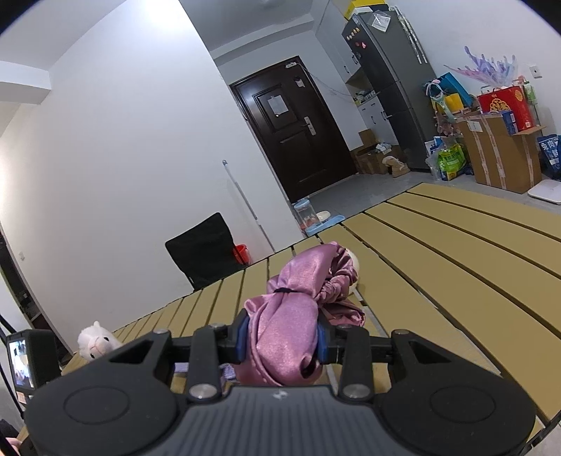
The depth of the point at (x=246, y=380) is 10.4 cm.
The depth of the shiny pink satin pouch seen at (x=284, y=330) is 11.2 cm.
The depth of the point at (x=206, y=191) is 169.4 cm.
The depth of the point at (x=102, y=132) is 149.4 cm.
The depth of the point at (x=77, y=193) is 161.7 cm.
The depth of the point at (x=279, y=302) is 12.9 cm.
